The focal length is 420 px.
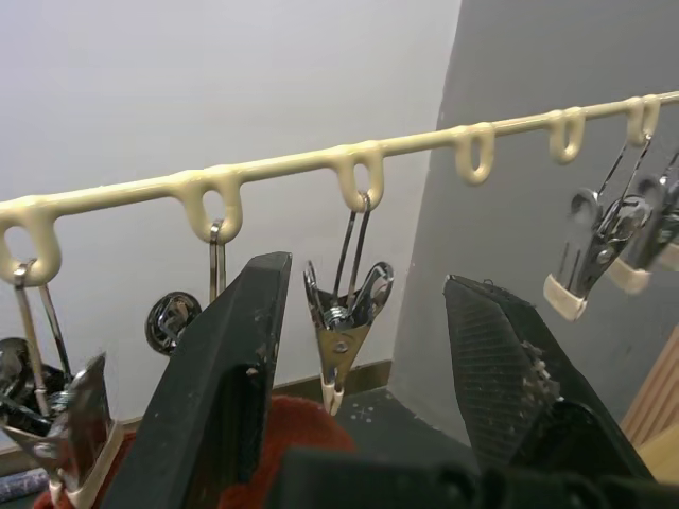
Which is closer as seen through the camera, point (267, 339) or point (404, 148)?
point (267, 339)

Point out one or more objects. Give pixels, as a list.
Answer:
- metal clip [345,319]

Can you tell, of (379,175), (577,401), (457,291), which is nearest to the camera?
(577,401)

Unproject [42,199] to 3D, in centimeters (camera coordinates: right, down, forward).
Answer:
(-8.2, -1.5, 11.4)

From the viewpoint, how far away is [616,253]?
193 mm

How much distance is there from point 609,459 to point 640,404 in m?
0.65

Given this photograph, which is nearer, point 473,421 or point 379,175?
point 473,421

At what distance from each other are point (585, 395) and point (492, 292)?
0.092 ft

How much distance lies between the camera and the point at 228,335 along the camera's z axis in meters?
0.07

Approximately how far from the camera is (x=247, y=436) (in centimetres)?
6.7

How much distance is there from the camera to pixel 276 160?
5.32 inches

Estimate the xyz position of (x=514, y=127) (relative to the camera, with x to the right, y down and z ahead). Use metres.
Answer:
(0.064, -0.046, 0.154)

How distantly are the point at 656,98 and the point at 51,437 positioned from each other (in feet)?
0.87

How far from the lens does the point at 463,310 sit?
95 millimetres

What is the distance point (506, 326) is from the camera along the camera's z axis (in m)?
0.08

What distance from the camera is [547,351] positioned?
0.232 feet

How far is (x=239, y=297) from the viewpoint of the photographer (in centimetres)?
7.8

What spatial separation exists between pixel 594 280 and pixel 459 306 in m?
0.14
